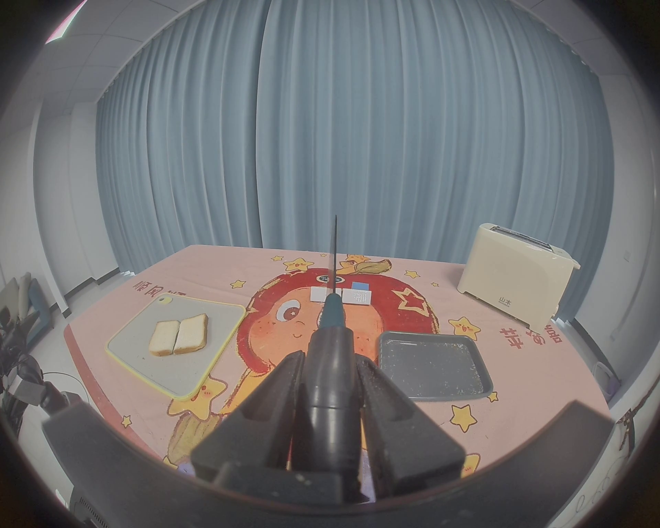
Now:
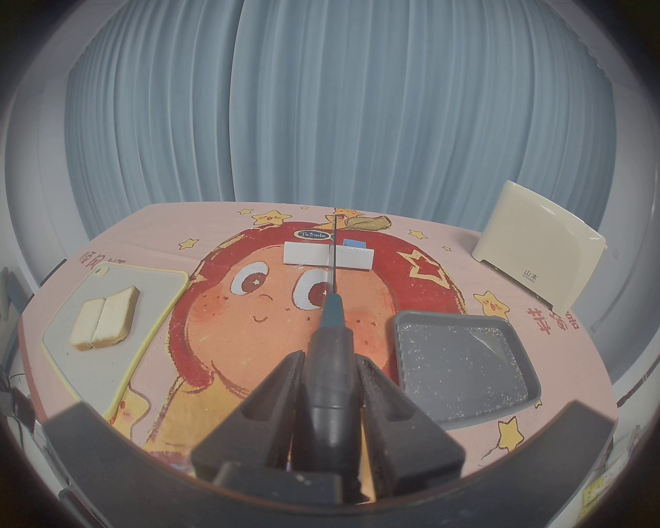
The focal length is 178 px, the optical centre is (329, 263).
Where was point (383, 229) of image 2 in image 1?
[384, 272]
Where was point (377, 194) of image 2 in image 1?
[386, 233]
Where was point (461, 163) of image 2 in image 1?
[461, 198]
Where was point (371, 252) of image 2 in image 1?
[370, 292]
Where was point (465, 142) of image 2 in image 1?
[463, 178]
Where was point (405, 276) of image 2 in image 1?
[395, 308]
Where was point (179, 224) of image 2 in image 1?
[225, 267]
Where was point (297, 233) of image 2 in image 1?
[318, 278]
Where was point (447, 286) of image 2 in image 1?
[426, 314]
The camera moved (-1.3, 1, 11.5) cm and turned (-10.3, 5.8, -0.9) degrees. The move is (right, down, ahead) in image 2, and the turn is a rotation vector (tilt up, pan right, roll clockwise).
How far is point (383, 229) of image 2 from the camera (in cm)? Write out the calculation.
In image 1: (384, 272)
Lens distortion: small
Without the rotation = (384, 272) rotated by (10.3, -5.8, 0.9) degrees = (365, 241)
Disparity in x = 365 − 383 = -18 px
Pixels from centre = 365 − 329 = 36 px
Depth = (focal length × move right − pixels from centre × move ahead) ÷ disparity = (178 × (-1.3) − 36 × 11.5) ÷ (-18) = (-231.4 − 414) ÷ (-18) = -645.4 ÷ (-18) = 35.9 cm
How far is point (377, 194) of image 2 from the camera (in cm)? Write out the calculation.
In image 1: (386, 233)
Lens distortion: small
Without the rotation = (386, 233) rotated by (10.3, -5.8, 0.9) degrees = (370, 201)
Disparity in x = 370 − 377 = -7 px, too small to triangulate
Depth ≈ 85.8 cm
